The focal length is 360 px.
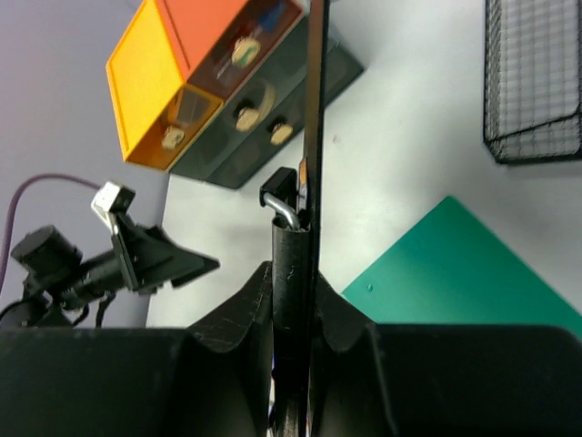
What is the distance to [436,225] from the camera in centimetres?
45.8

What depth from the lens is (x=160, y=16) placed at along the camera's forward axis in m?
0.551

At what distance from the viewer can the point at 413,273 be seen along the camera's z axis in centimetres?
46.6

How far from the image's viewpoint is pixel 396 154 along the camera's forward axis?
1.685 feet

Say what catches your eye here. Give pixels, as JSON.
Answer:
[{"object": "clipboard", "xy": [316, 109]}]

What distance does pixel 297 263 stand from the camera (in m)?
0.099

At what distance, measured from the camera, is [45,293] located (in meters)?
0.442

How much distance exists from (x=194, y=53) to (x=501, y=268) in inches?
18.26

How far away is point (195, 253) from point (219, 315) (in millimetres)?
371

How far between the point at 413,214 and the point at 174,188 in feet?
1.953

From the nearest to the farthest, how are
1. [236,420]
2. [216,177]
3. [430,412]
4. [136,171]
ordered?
[430,412]
[236,420]
[216,177]
[136,171]

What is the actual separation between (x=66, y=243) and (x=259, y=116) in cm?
32.9

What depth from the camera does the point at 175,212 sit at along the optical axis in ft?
2.800

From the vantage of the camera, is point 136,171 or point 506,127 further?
point 136,171

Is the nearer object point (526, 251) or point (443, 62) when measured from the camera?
point (526, 251)

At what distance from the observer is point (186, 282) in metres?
0.521

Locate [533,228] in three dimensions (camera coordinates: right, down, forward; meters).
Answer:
(0.274, 0.013, 0.395)

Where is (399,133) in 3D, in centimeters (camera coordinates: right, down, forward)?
(16.1, -12.0, 51.5)
